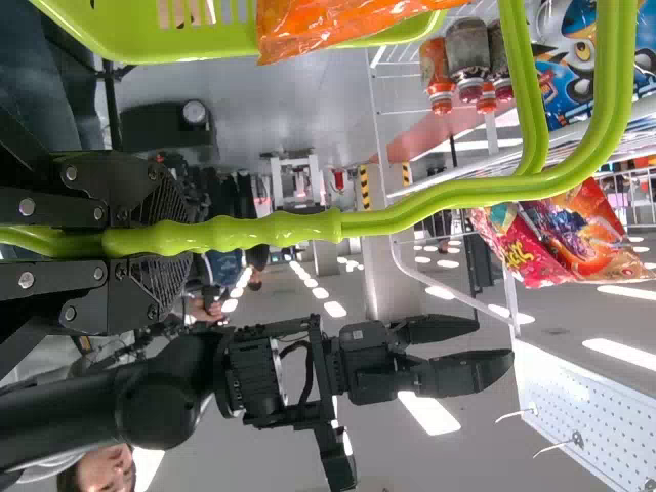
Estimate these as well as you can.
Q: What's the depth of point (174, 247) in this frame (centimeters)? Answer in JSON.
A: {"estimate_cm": 16.0}
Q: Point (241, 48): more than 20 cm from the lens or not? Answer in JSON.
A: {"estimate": true}
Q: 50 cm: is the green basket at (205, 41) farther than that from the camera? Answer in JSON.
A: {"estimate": false}
